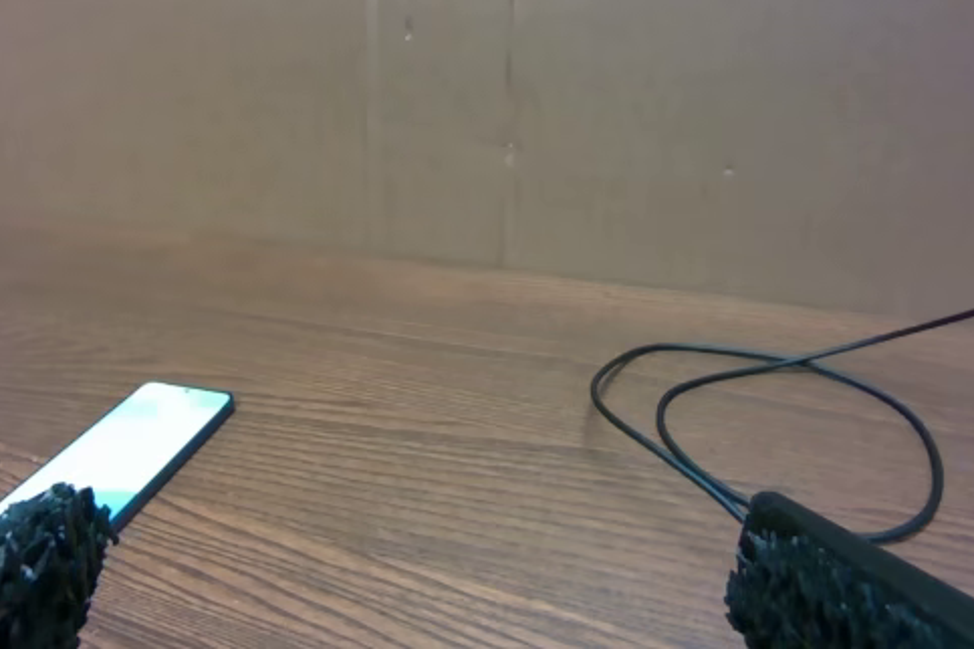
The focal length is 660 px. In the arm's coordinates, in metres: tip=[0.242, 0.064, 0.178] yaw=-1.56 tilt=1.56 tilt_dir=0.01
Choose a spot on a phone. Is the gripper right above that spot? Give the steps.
Phone: at (130, 454)
Spot straight below the gripper: below the picture
Error right in the picture ~ -0.185 m
Error up in the picture ~ 0.243 m
Picture right, in the arm's axes = (cos(yaw), sin(yaw)) = (cos(-1.56), sin(-1.56)) = (0.011, -1.000)
Picture up, in the arm's axes = (-sin(yaw), cos(yaw)) = (1.000, 0.011)
Move = error right * picture right + error up * picture up = -0.185 * (0.011, -1.000) + 0.243 * (1.000, 0.011) = (0.241, 0.188) m
New position = tip + move = (0.242, 0.064) + (0.241, 0.188) = (0.483, 0.252) m
Distance to move = sqrt(0.241**2 + 0.188**2) = 0.306 m
Lined up (within 0.02 m)? 0.306 >= 0.02, so no
